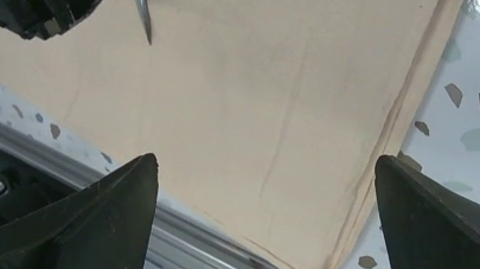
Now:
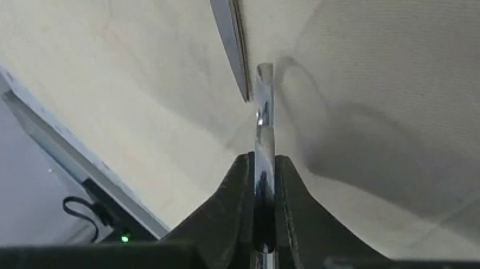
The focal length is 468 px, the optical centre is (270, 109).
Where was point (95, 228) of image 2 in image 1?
[2, 194]
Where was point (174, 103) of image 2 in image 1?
out of view
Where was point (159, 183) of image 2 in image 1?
[69, 82]
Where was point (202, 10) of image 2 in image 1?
out of view
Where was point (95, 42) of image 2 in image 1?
out of view
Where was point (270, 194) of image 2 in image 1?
on the gripper
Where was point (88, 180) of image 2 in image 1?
out of view
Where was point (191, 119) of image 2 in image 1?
out of view
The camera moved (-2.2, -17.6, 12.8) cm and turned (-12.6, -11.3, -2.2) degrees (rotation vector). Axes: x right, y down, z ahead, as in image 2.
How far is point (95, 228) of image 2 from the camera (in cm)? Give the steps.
Same point in image 1: (2, 194)
Lens distortion: small
Without the rotation = (2, 194) rotated by (12.6, 11.3, 2.2) degrees = (115, 79)
Parallax in y = 79 - 228 = -149 px
Pixels from centre = 79 - 109 = -30 px
Depth = (focal length × move down - pixels from centre × move ahead) / parallax = (468 × (-17.6) - (-30) × 12.8) / (-149) = (-8236.8 - (-384)) / (-149) = -7852.8 / (-149) = 52.7 cm
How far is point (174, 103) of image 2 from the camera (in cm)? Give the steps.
Same point in image 1: out of view, so can't triangulate
Estimated depth ≈ 20.7 cm
